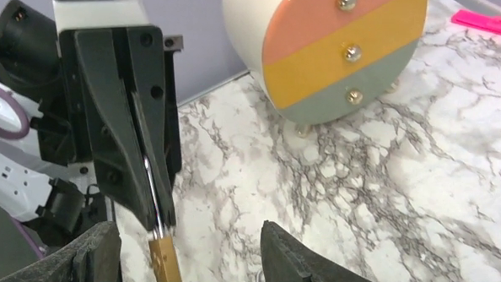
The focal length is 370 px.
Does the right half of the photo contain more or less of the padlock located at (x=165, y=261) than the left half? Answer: less
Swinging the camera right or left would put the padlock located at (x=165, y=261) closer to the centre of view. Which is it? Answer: left
